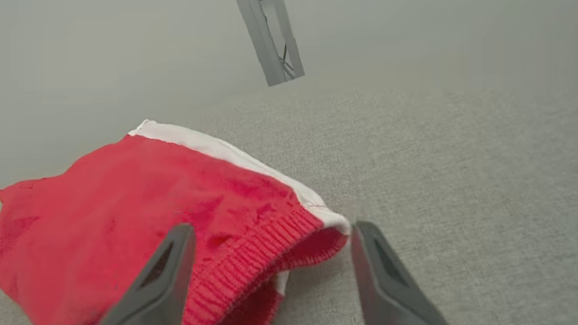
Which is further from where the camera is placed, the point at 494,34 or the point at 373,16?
the point at 373,16

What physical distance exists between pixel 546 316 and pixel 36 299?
21.9cm

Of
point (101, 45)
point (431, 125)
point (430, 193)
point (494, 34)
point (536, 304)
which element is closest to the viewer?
point (536, 304)

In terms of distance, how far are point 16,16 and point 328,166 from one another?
0.647 meters

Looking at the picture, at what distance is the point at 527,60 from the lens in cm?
28.1

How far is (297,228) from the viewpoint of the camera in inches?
5.75

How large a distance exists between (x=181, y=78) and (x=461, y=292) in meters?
0.622

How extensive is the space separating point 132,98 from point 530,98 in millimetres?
628

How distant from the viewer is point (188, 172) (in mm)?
196

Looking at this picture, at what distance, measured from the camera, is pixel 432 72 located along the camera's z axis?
310mm

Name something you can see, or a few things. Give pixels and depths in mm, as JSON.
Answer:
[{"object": "waistband", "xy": [229, 279], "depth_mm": 129}]

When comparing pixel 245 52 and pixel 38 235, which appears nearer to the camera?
pixel 38 235

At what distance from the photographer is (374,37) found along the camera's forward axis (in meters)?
0.669

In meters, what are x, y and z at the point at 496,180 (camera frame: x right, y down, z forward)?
(0.100, 0.009, 0.191)

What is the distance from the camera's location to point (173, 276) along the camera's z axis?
0.081 m

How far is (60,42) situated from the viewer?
64.3 centimetres

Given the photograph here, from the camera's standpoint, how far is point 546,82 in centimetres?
25.1

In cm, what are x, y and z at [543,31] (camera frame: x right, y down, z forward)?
(19.6, -10.1, 31.5)
